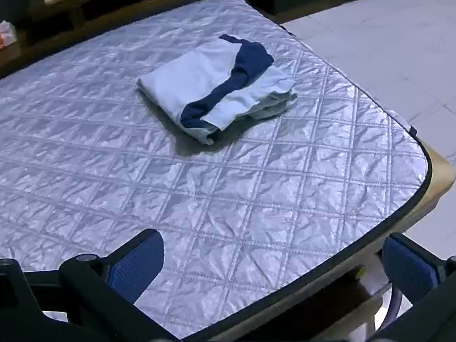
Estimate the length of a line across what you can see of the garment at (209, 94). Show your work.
True span ≈ 16.1 cm
Endpoints: (168, 115), (273, 62)
Apparent span = √((273 − 168)² + (115 − 62)²) = 118 px
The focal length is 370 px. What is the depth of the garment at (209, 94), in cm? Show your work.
Distance = focal length × true span ÷ apparent span = 370 × 16.1 ÷ 118 = 50.5 cm
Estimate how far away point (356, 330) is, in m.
0.57
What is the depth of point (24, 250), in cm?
34.7
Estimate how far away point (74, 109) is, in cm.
51.6
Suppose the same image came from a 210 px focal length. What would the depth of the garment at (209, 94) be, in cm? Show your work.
Distance = focal length × true span ÷ apparent span = 210 × 16.1 ÷ 118 = 28.7 cm
